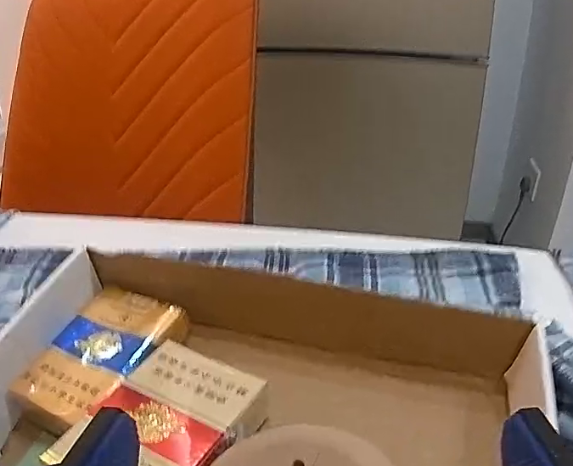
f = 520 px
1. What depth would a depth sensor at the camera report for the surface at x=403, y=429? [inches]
8.5
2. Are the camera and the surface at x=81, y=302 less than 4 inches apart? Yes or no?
no
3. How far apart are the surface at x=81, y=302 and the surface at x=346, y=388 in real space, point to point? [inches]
5.8
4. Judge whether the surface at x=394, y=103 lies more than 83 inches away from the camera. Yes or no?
no
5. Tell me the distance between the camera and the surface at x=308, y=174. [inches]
40.2
